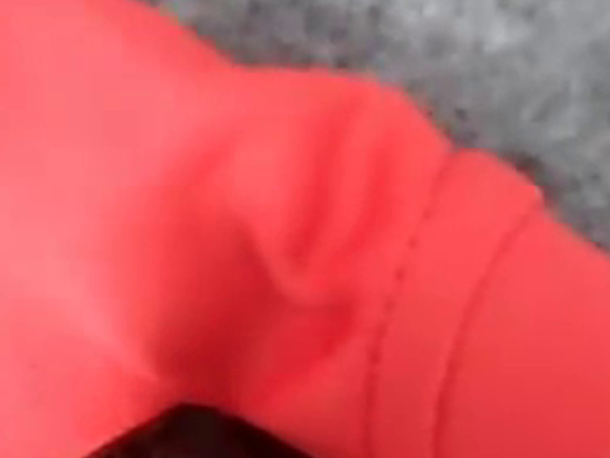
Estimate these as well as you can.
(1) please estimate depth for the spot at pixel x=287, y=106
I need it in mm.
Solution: About 102 millimeters.
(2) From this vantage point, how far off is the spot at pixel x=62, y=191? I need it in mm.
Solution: About 107 millimeters.
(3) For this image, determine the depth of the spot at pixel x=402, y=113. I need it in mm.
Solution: About 103 millimeters.
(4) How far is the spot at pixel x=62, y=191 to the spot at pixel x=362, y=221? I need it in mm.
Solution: About 31 millimeters.
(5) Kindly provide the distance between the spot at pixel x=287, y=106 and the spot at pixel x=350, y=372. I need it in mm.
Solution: About 30 millimeters.
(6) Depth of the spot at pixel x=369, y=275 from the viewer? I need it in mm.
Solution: About 109 millimeters.
